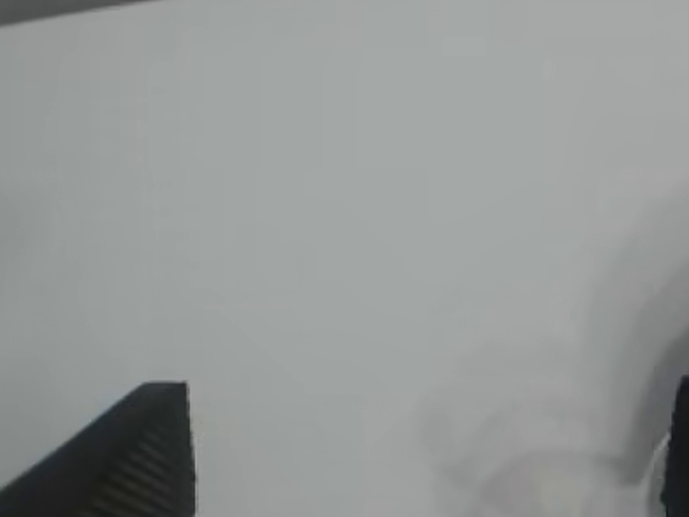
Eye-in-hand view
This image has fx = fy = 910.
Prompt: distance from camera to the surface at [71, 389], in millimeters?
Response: 492 mm

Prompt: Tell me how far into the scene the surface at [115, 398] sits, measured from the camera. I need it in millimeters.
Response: 487 mm

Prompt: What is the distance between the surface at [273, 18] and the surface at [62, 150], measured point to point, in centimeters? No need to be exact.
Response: 16 cm

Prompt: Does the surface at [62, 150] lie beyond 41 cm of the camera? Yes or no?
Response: yes

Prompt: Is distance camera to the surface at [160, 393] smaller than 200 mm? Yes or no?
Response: yes

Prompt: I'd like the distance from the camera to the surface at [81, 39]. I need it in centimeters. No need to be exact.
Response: 63 cm

